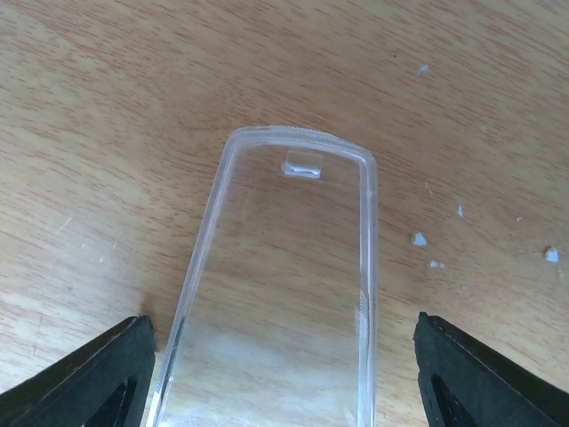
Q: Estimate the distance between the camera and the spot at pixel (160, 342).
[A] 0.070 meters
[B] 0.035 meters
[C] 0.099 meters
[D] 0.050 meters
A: [C]
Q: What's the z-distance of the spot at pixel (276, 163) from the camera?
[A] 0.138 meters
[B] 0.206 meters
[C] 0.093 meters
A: [C]
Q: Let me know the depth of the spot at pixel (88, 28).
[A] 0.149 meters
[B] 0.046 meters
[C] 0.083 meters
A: [C]
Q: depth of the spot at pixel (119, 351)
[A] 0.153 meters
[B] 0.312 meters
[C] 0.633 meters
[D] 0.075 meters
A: [D]
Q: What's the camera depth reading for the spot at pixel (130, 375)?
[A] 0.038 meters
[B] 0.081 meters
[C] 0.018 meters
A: [B]
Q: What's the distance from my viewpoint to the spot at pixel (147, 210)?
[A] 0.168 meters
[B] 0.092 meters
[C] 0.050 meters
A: [B]
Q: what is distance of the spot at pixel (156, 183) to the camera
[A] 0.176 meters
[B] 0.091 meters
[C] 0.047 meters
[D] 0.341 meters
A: [B]
